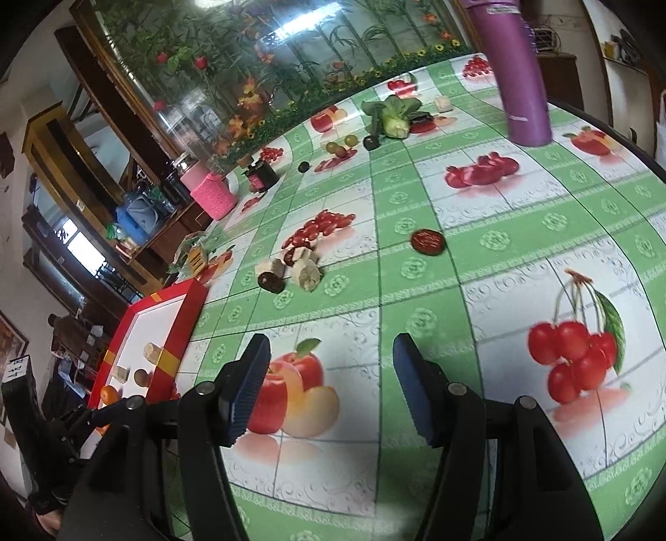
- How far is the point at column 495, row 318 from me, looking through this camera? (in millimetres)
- Roughly 126 millimetres.
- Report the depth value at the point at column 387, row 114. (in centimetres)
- Roughly 35.9 centimetres.
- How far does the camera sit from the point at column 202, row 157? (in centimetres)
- Roughly 132.2 centimetres.
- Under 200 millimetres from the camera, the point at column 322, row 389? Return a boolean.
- True
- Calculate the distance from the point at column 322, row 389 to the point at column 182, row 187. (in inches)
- Roughly 63.0 inches.
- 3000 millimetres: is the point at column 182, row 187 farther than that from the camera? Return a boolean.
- False
